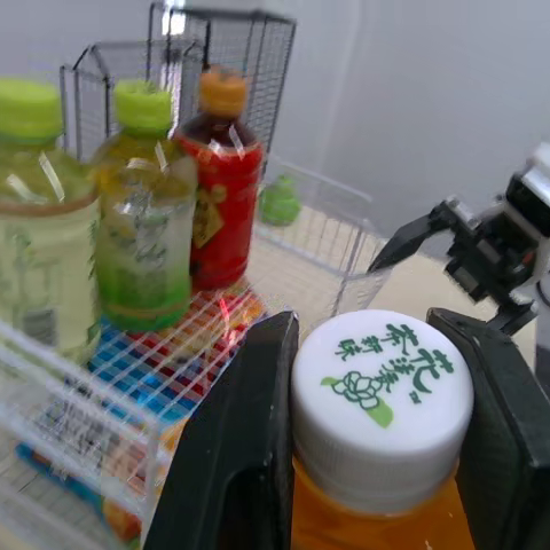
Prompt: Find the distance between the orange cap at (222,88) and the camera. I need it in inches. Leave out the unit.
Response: 11

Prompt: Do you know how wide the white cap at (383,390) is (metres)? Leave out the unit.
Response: 0.03

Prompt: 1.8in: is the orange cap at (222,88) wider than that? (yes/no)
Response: No.

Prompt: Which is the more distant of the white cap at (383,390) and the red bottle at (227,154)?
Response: red bottle

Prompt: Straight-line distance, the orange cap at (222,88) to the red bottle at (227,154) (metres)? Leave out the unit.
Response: 0.04

